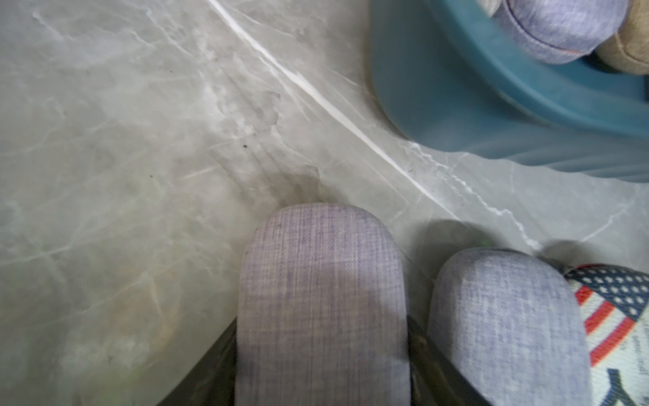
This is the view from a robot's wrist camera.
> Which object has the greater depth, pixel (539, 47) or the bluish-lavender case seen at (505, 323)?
pixel (539, 47)
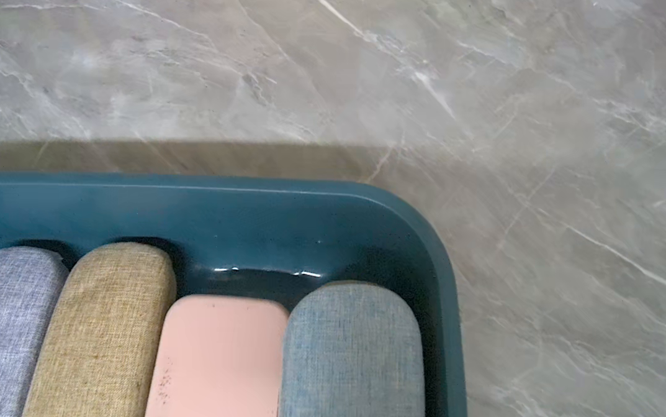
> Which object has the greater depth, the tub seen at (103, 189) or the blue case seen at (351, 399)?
the tub
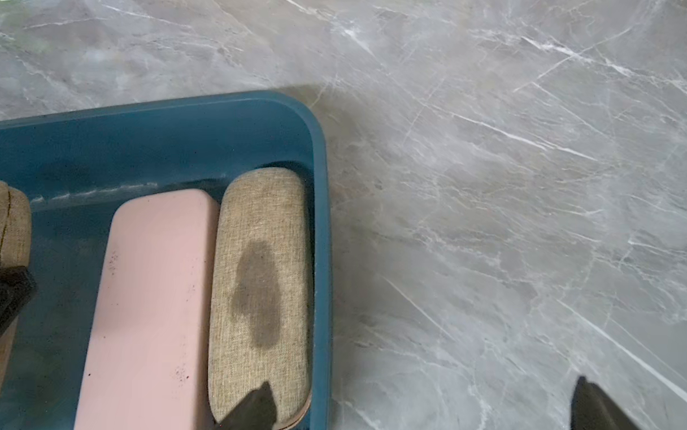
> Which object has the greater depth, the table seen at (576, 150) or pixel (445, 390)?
the table seen at (576, 150)
